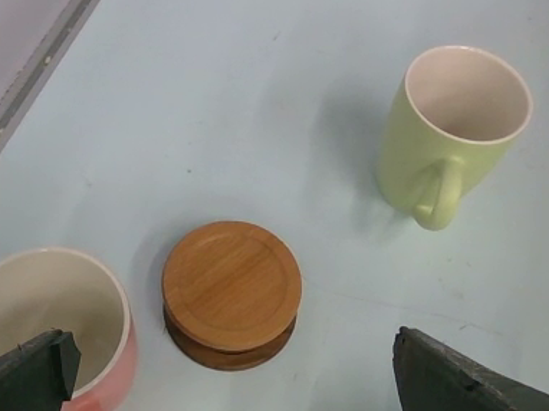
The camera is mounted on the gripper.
**Question:** If this photo were mirrored left to right, would the yellow-green mug at (463, 102) end up on the left half?
A) yes B) no
**Answer:** A) yes

**Question:** If we want the pink mug at (38, 291) and the yellow-green mug at (463, 102) less likely to touch, which way should the yellow-green mug at (463, 102) be nudged sideways in the picture, left or right?
A) right B) left
**Answer:** A) right

**Question:** Suppose a toy car drives from the pink mug at (38, 291) straight to the photo's right side. Does it have to cross the middle of the photo?
A) yes B) no
**Answer:** A) yes

